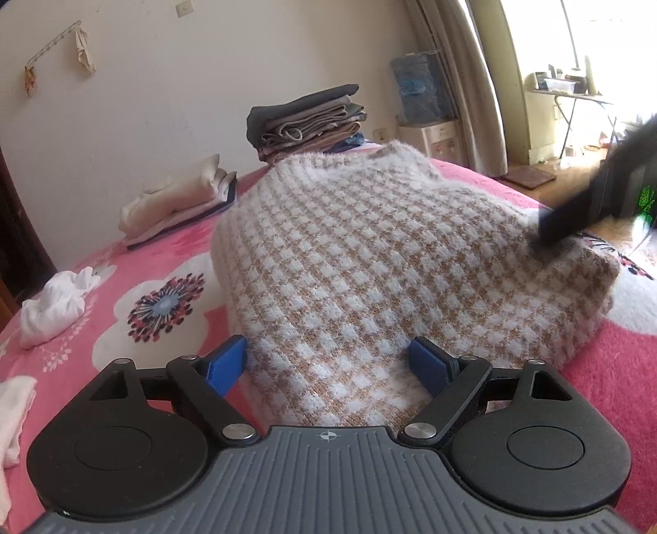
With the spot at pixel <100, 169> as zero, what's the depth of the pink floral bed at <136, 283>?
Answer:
-32.2 inches
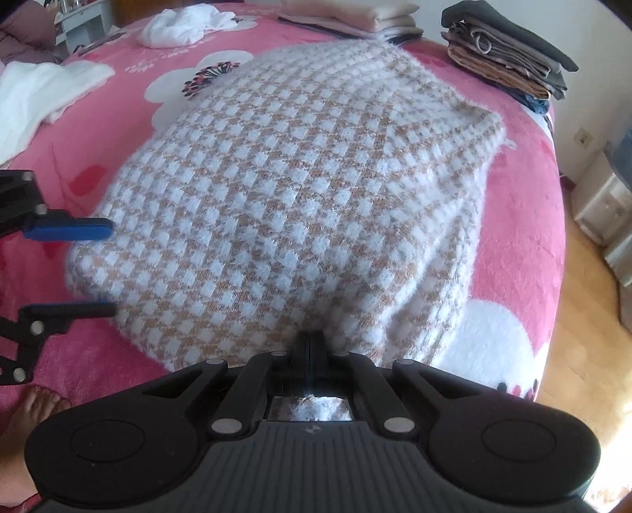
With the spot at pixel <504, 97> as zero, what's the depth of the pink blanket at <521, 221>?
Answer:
-6.6 inches
